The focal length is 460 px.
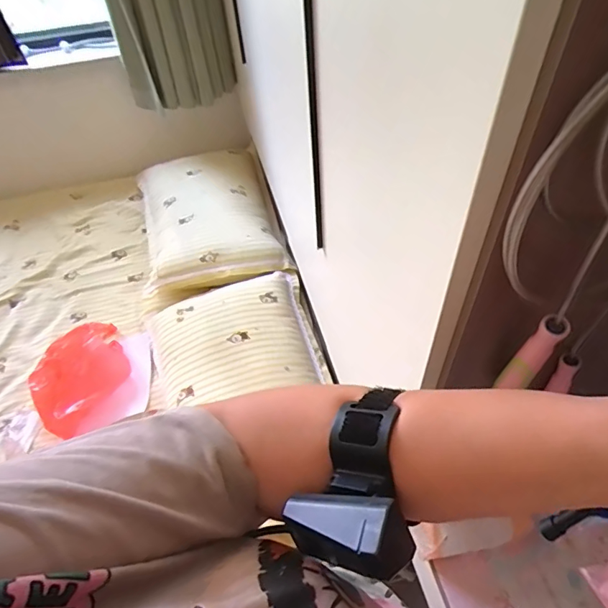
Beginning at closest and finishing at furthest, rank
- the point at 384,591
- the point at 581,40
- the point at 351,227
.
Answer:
the point at 581,40, the point at 384,591, the point at 351,227

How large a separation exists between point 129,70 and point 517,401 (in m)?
1.506

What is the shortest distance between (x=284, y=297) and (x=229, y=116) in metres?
0.723

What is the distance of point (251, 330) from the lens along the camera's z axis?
3.656 feet

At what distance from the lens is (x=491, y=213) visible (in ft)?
0.962

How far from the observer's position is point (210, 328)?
44.74 inches

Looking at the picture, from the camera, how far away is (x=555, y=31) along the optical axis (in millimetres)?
214

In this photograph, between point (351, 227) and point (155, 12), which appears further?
point (155, 12)

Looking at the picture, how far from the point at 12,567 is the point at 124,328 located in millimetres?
1192

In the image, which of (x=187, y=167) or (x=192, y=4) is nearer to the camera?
(x=192, y=4)

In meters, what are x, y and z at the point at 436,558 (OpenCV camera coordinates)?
(0.188, 0.359, 0.626)

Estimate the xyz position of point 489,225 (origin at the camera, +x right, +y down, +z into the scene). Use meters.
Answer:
(0.121, -0.050, 0.300)

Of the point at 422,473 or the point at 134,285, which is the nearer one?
the point at 422,473

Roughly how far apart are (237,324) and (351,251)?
0.333 metres

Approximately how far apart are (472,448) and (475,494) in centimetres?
2.6

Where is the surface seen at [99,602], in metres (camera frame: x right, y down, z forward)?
(-0.086, 0.127, 0.191)

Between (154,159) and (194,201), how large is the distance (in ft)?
1.043

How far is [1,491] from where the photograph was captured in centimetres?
20.4

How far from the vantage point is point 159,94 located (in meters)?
1.409

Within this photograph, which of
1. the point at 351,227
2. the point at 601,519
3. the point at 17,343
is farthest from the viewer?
the point at 17,343

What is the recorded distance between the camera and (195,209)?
1.431 meters

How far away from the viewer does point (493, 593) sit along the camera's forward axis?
24.11 inches

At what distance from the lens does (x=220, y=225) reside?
4.549 ft
